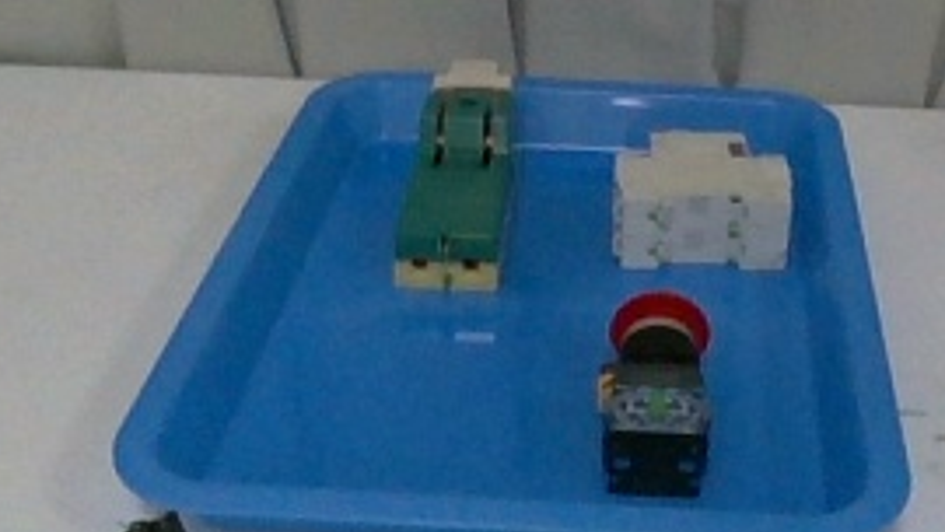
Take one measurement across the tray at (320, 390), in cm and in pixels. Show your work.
True size ≈ 25.8 cm
Opposite edges: (199, 287), (883, 341)
Apparent size = √((883 − 199)² + (341 − 287)²) = 686 px
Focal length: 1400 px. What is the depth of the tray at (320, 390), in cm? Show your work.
Depth = focal length × true size / apparent size = 1400 × 25.8 / 686 = 52.7 cm
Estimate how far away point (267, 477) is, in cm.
48.7
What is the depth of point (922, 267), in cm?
62.0
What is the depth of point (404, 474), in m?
0.491
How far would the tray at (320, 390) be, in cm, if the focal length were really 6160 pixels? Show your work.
Depth = focal length × true size / apparent size = 6160 × 25.8 / 686 = 231.7 cm
